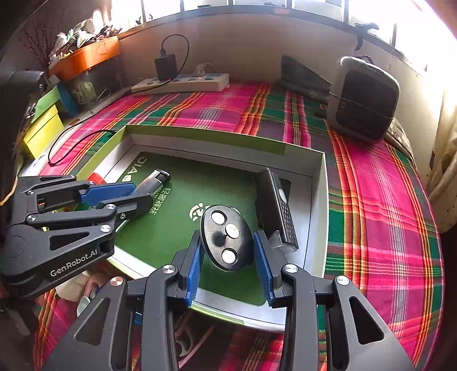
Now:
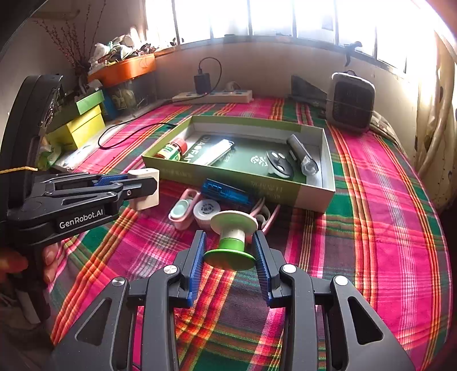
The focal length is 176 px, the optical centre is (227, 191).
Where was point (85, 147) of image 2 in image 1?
[40, 158]
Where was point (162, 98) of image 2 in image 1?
[128, 86]
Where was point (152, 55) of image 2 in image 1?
[114, 38]
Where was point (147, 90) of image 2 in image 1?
[109, 79]
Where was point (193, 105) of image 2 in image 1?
[153, 95]
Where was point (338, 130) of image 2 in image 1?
[342, 138]
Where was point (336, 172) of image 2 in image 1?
[332, 236]
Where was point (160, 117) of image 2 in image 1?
[111, 116]
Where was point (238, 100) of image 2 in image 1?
[208, 88]
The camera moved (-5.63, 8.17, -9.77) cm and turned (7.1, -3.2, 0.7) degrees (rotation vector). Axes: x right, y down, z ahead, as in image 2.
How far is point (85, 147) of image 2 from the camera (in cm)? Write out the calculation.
In image 1: (40, 158)
Lens distortion: too large to triangulate
Depth by eye ≈ 38.5 cm
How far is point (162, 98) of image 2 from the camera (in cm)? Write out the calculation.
In image 1: (128, 86)
Lens distortion: too large to triangulate
Depth by eye ≈ 63.6 cm
